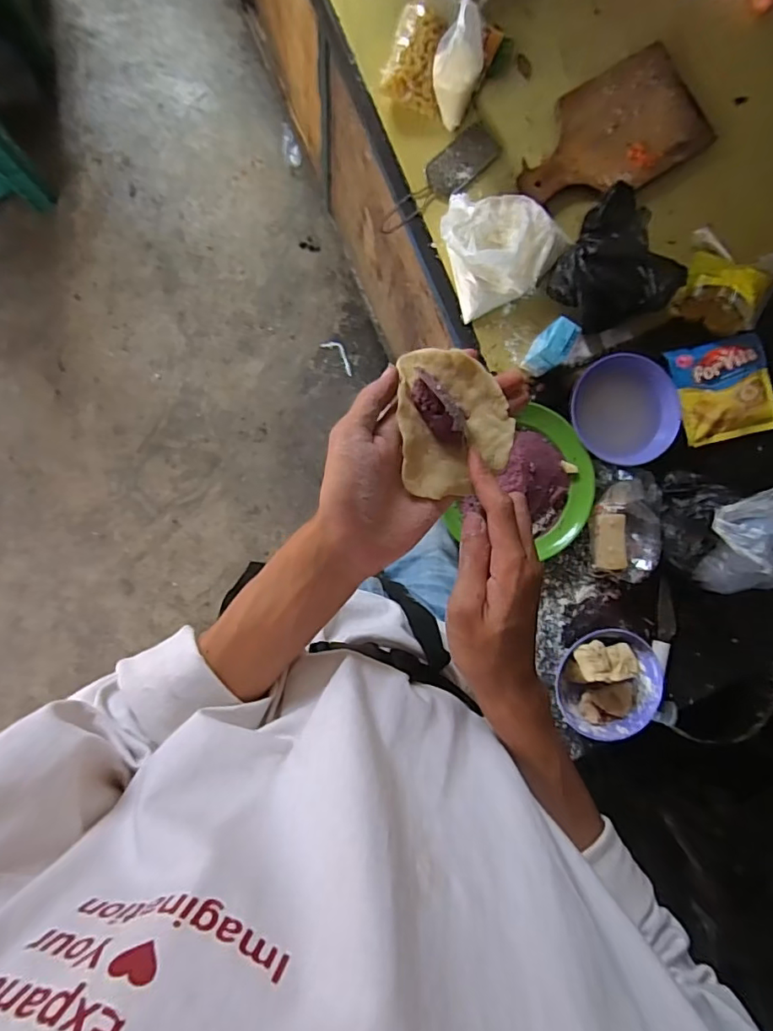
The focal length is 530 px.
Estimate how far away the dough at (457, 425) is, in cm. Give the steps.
Endpoints: (454, 348), (454, 499)
Physical size: about 10.3 cm
Apparent size = 499 - 348 = 151 px
Distance = focal length * physical size / apparent size = 530 * 10.3 / 151 = 36.2 cm
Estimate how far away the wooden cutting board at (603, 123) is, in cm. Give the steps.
Endpoints: (518, 191), (689, 90)
Physical size: about 28.4 cm
Apparent size = sqrt((689 - 518)^2 + (191 - 90)^2) = 199 px
Distance = focal length * physical size / apparent size = 530 * 28.4 / 199 = 75.6 cm
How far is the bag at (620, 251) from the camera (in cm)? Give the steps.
Endpoints: (552, 300), (644, 207)
Physical size: about 17.9 cm
Apparent size = sqrt((644 - 552)^2 + (300 - 207)^2) = 131 px
Distance = focal length * physical size / apparent size = 530 * 17.9 / 131 = 72.4 cm
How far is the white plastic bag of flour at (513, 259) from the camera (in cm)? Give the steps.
Endpoints: (466, 193), (466, 324)
Physical size: about 17.8 cm
Apparent size = 324 - 193 = 131 px
Distance = focal length * physical size / apparent size = 530 * 17.8 / 131 = 72.0 cm
